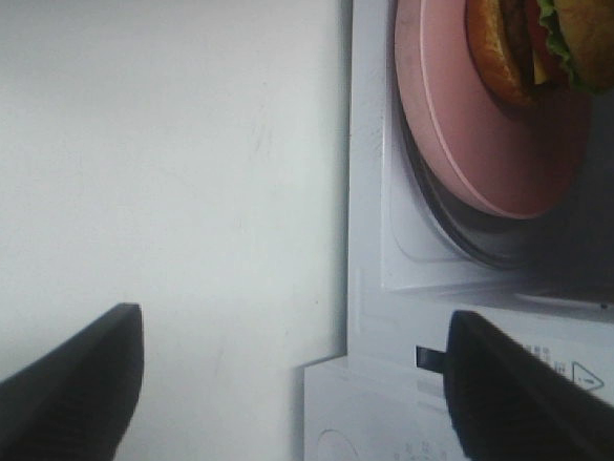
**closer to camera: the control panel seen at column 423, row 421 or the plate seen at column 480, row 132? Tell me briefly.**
That would be the control panel.

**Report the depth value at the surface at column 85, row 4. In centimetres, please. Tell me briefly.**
Its depth is about 24.4 cm.

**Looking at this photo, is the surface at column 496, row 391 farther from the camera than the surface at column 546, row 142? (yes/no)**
No

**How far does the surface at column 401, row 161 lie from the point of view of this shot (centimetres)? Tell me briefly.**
About 30.3 cm from the camera.

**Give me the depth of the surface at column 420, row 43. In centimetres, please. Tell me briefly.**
I'd say 26.9 cm.

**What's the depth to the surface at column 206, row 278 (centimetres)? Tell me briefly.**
Looks like 28.4 cm.

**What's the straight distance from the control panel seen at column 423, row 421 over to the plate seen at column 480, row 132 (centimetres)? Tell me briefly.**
Roughly 18.5 cm in a straight line.

